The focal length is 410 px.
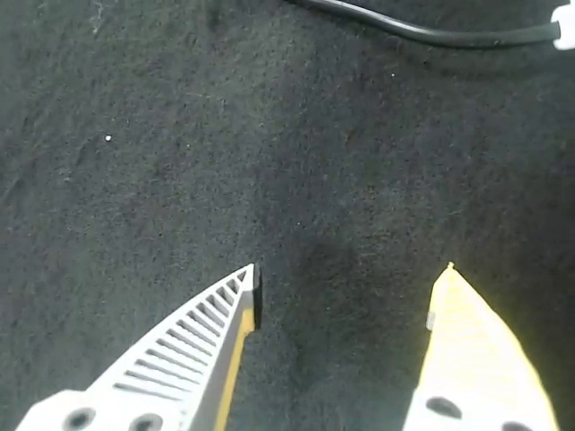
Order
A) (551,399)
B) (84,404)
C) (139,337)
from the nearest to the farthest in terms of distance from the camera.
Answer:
(84,404), (551,399), (139,337)

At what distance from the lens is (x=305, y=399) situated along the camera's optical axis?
0.470 feet

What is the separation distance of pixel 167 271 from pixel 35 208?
0.228 feet

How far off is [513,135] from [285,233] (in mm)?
81

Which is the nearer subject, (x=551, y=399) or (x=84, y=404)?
(x=84, y=404)

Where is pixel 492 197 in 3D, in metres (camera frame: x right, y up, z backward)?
(0.069, 0.004, -0.131)

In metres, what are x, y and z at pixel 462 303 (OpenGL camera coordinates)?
(0.047, -0.024, -0.105)

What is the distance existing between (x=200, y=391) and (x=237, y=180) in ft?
0.285

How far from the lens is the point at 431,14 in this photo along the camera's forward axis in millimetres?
139

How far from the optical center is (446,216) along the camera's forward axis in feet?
0.442

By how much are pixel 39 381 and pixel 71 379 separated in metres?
0.016

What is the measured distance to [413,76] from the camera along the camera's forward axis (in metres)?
0.140

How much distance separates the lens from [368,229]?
0.141 metres

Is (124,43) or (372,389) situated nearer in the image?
(372,389)

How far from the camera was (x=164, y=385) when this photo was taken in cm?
8.3

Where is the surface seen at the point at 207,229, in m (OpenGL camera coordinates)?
(-0.027, -0.007, -0.157)

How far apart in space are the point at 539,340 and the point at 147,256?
0.456 feet

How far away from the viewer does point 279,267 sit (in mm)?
149

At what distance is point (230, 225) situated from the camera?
0.508 ft

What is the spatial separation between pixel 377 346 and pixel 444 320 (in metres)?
0.043

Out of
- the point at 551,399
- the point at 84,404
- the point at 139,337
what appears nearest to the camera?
the point at 84,404

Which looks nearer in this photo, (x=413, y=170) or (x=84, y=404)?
(x=84, y=404)

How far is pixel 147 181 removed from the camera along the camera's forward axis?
0.165m
